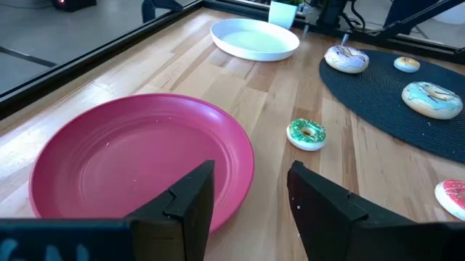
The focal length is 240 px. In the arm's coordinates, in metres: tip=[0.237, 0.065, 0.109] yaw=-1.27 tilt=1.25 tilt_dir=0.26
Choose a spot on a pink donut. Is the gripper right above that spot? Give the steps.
Pink donut: pixel (449, 191)
Going straight down, the gripper lands: below the picture
Gap right in the picture ~ 0.231 m
Gap up in the picture ~ 0.083 m
Picture right, in the arm's axes = (cos(yaw), sin(yaw)) = (cos(-1.27), sin(-1.27)) = (0.296, -0.955)
Picture up, in the arm's axes = (-sin(yaw), cos(yaw)) = (0.955, 0.296)
Move = gap right * picture right + gap up * picture up = 0.231 * (0.296, -0.955) + 0.083 * (0.955, 0.296) = (0.148, -0.196) m
Goal = tip + move = (0.237, 0.065) + (0.148, -0.196) = (0.385, -0.131) m
Length of the move = sqrt(0.148**2 + (-0.196)**2) = 0.246 m
Lined up (within 0.02 m)? 0.246 >= 0.02, so no
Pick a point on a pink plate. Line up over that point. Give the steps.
Pink plate: pixel (134, 143)
Going straight down, the gripper lands: below the picture
Gap right in the picture ~ -0.112 m
Gap up in the picture ~ 0.125 m
Picture right, in the arm's axes = (cos(yaw), sin(yaw)) = (cos(-1.27), sin(-1.27)) = (0.296, -0.955)
Picture up, in the arm's axes = (-sin(yaw), cos(yaw)) = (0.955, 0.296)
Move = gap right * picture right + gap up * picture up = -0.112 * (0.296, -0.955) + 0.125 * (0.955, 0.296) = (0.086, 0.144) m
Goal = tip + move = (0.237, 0.065) + (0.086, 0.144) = (0.323, 0.209) m
Length of the move = sqrt(0.086**2 + 0.144**2) = 0.168 m
Lined up already (within 0.02 m)? 0.168 >= 0.02, so no
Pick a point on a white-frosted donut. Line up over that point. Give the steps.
White-frosted donut: pixel (346, 59)
Going straight down, the gripper lands: below the picture
Gap right in the picture ~ 0.213 m
Gap up in the picture ~ 0.367 m
Picture right, in the arm's axes = (cos(yaw), sin(yaw)) = (cos(-1.27), sin(-1.27)) = (0.296, -0.955)
Picture up, in the arm's axes = (-sin(yaw), cos(yaw)) = (0.955, 0.296)
Move = gap right * picture right + gap up * picture up = 0.213 * (0.296, -0.955) + 0.367 * (0.955, 0.296) = (0.414, -0.095) m
Goal = tip + move = (0.237, 0.065) + (0.414, -0.095) = (0.651, -0.030) m
Length of the move = sqrt(0.414**2 + (-0.095)**2) = 0.425 m
Lined up already (within 0.02 m)? 0.425 >= 0.02, so no
